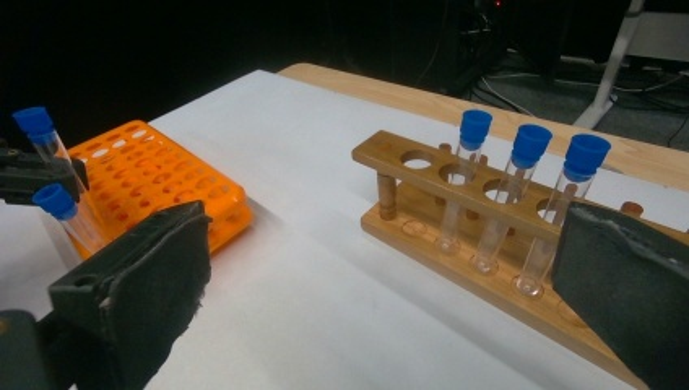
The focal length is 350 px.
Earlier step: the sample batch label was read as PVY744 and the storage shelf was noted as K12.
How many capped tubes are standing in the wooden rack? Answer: Three tubes
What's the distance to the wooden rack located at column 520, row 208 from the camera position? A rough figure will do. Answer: 19 centimetres
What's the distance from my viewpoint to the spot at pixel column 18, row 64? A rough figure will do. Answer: 83 centimetres
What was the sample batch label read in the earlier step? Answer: The sample batch label was PVY744.
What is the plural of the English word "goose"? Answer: Geese
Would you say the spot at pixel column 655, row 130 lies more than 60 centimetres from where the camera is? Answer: yes
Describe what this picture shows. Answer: A robot gripper is over a white-topped table with an orange plastic rack on the left and a wooden rack on the right, along with clear tubes that have blue caps.
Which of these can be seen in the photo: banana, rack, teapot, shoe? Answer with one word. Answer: Rack
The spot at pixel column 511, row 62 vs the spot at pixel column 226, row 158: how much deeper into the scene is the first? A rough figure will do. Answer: 154 centimetres
